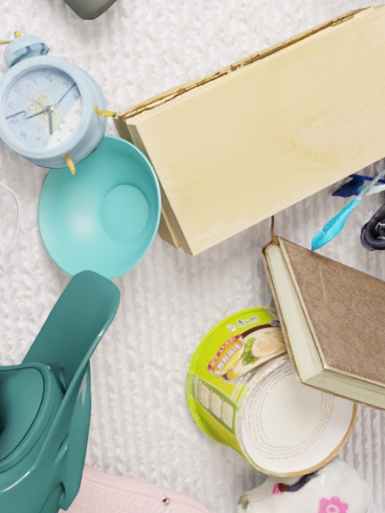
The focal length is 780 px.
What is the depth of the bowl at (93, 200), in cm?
66.4
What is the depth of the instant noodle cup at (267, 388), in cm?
72.2
